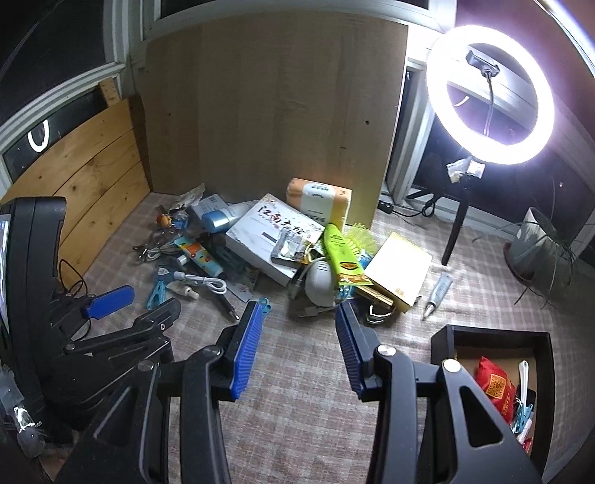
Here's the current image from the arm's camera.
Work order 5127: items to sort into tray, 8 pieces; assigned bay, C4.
1. Distance between the surface at (254, 295) and the point at (439, 290) please
In cm, please.
31.5 centimetres.
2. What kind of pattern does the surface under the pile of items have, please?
A checked, plaid-like pattern
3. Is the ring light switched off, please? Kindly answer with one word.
No
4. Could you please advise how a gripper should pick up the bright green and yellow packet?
Grip it gently around the middle so that the soft packaging isn't crushed or torn.
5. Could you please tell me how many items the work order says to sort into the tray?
8 pieces
